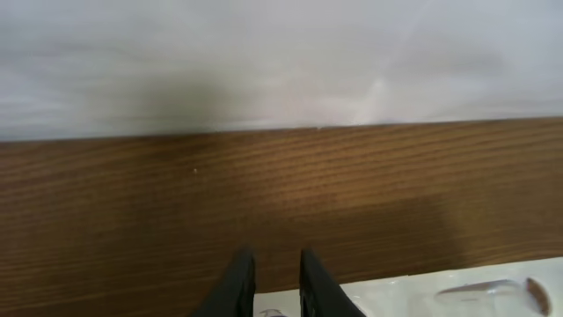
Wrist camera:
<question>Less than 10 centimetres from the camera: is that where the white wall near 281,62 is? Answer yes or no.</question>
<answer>No</answer>
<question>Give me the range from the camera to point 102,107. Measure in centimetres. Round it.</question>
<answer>Roughly 22 centimetres.</answer>
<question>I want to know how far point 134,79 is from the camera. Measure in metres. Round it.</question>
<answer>Approximately 0.20 metres.</answer>
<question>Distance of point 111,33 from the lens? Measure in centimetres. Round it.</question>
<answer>Maybe 17 centimetres.</answer>
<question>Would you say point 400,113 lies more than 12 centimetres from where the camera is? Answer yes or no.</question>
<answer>Yes</answer>
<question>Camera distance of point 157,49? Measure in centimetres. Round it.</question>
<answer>Looks like 18 centimetres.</answer>
